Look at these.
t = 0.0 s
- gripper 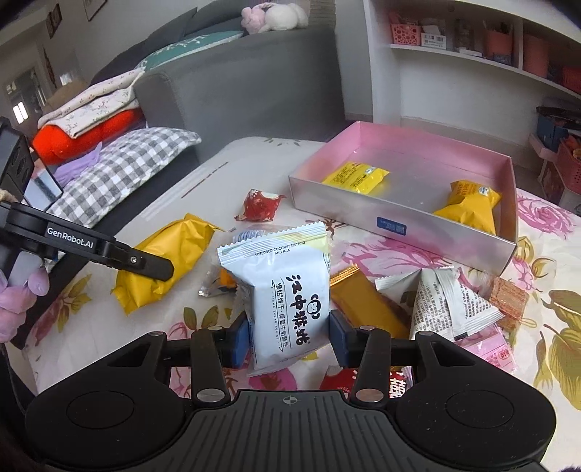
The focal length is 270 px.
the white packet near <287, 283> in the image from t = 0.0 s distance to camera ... 12 cm.
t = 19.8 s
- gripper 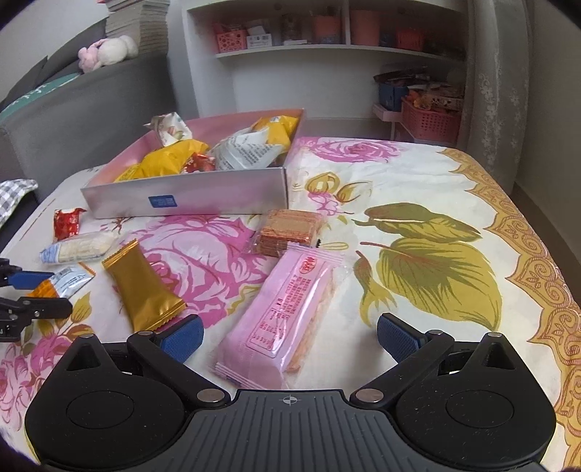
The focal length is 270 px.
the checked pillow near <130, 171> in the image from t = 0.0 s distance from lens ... 42 cm.
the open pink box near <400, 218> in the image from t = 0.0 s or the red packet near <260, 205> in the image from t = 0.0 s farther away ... The red packet.
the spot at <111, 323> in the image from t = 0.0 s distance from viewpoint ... 25 cm.
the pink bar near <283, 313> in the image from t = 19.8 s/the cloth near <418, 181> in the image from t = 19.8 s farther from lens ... The cloth.
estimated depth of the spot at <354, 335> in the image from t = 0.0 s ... 10 cm.
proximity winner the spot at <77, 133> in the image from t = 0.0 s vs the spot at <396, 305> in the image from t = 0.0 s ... The spot at <396, 305> in the image from t = 0.0 s.
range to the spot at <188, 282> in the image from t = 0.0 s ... 28 cm.
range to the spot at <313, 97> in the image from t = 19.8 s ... 106 cm.
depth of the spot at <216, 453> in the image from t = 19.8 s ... 4 cm.
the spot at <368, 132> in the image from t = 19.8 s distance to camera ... 114 cm.
